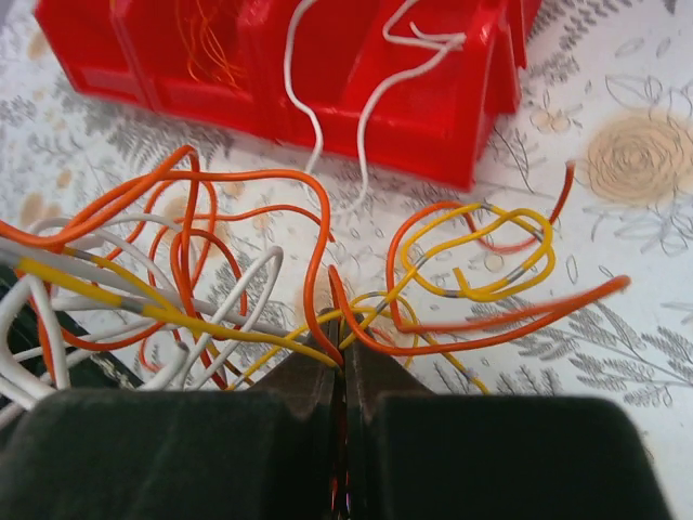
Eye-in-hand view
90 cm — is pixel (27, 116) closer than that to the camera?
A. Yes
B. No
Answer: A
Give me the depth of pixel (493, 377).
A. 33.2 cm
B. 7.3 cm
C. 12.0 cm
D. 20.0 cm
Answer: D
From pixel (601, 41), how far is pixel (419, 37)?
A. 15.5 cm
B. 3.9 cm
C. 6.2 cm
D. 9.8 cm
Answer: D
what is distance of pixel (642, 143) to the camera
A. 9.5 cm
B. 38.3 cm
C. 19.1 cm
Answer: C
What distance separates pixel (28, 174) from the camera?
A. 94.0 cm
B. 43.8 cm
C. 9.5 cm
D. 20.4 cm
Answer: B
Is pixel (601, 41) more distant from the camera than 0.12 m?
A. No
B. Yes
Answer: B
